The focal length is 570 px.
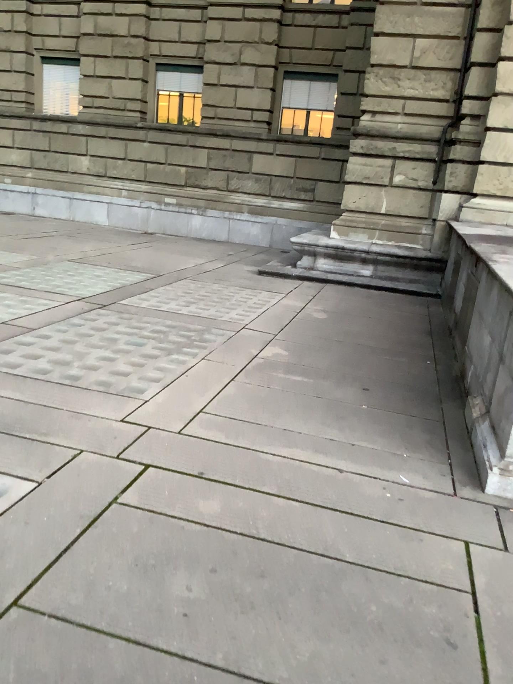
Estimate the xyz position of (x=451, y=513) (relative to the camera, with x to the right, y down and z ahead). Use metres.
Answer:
(1.04, 0.95, 3.01)

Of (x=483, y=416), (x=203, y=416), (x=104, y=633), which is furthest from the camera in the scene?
(x=483, y=416)

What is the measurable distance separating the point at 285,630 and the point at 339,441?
68.5 inches

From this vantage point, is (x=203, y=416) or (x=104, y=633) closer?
(x=104, y=633)

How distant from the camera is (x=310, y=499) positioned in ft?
9.84

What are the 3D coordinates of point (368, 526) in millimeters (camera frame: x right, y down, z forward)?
(562, 953, 2814)

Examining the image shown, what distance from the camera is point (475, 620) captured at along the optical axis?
224 cm

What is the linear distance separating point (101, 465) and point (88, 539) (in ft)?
2.19

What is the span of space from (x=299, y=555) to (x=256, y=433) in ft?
4.10

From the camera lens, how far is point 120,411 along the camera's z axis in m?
3.79

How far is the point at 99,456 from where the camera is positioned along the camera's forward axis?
3184 mm

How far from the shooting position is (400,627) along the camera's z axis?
7.11 ft

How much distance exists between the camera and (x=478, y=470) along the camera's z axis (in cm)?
351

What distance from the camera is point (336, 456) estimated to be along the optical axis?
351 centimetres

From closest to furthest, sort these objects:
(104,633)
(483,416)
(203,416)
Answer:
(104,633) → (203,416) → (483,416)

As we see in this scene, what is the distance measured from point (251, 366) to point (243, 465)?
5.72ft

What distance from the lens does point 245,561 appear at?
246 cm

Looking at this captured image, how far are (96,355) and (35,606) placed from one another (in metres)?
2.94

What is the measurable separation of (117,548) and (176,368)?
2.38m

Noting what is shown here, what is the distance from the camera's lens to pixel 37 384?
412 centimetres

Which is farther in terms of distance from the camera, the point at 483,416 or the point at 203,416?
the point at 483,416

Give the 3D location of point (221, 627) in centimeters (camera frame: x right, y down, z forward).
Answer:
(-12, 108, 208)
